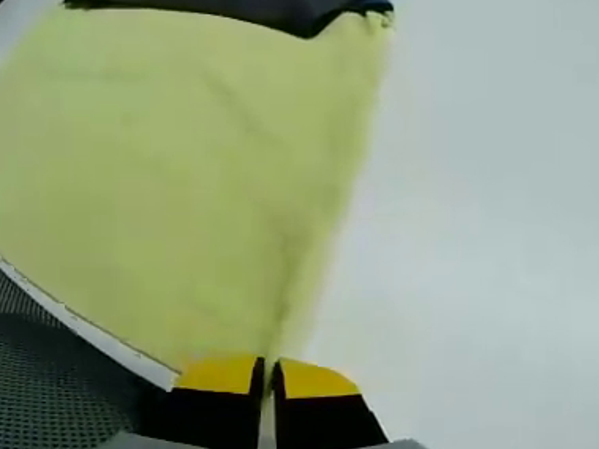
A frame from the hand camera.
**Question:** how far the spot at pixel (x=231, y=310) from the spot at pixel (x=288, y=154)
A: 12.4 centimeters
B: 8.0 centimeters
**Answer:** B

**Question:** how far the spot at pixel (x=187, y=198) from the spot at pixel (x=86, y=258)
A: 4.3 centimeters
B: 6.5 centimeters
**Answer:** B

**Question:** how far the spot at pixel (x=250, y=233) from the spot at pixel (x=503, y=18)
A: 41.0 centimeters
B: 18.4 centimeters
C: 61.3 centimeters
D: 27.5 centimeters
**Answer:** D

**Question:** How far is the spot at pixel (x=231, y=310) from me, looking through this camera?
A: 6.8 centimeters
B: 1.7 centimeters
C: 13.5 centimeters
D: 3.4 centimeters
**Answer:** C

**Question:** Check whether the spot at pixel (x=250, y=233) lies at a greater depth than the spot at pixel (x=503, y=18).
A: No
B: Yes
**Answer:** A

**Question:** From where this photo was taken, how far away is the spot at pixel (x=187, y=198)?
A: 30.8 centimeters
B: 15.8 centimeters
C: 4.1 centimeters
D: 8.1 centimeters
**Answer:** B

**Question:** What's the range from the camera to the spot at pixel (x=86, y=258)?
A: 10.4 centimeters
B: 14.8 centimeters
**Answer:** B

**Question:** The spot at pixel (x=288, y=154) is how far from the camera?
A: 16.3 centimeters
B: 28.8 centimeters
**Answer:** A

